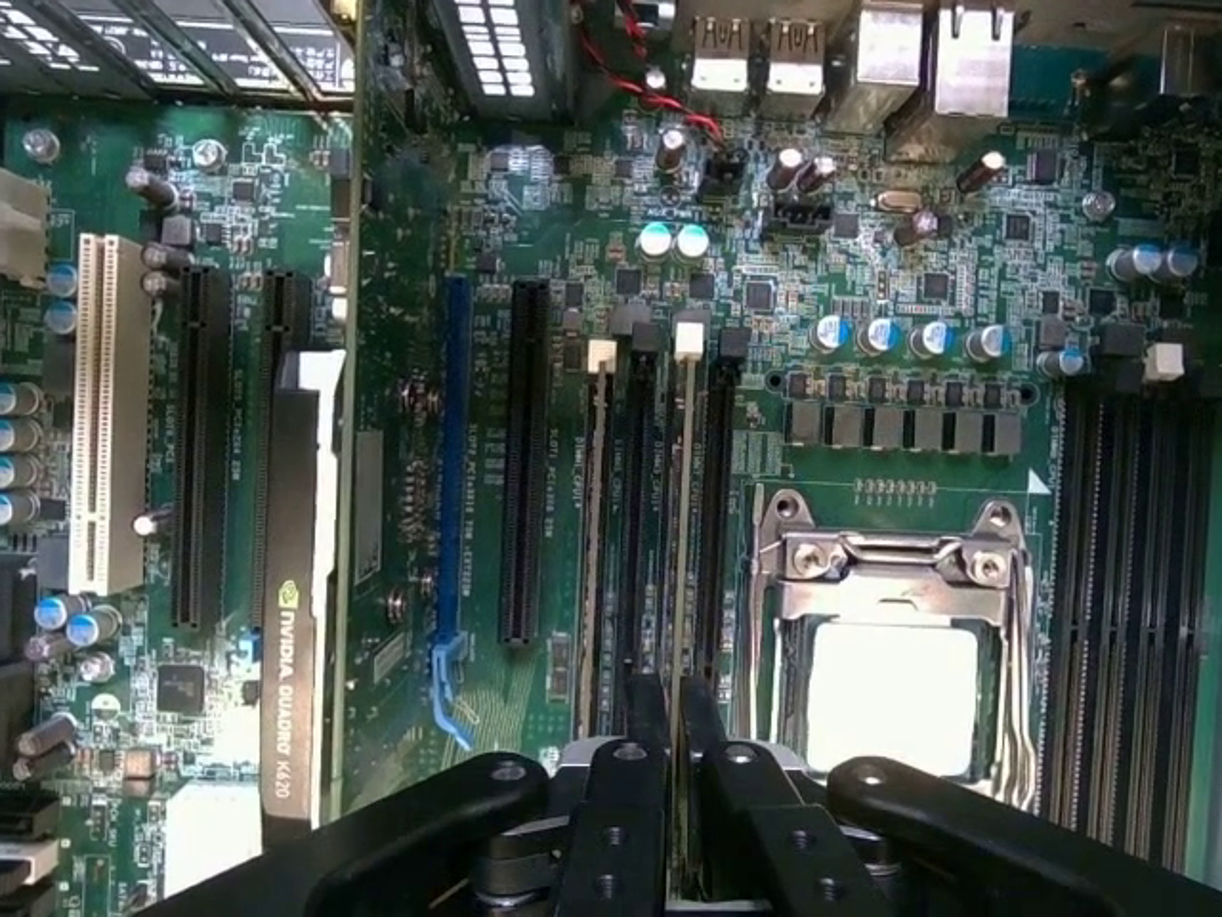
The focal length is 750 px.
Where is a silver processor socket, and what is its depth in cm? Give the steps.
Location: (896, 650)
Opposite edges: (744, 642), (1032, 655)
Size in pixels = √((1032 − 744)² + (655 − 642)²) = 288 px
Real size ≈ 7.5 cm
Depth = focal length × real size ÷ size in pixels = 750 × 7.5 ÷ 288 = 19.5 cm
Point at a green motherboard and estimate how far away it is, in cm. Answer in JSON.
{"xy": [476, 230], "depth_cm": 19.2}
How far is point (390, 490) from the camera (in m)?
0.14
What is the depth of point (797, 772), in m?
0.11
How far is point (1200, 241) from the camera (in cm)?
19.6
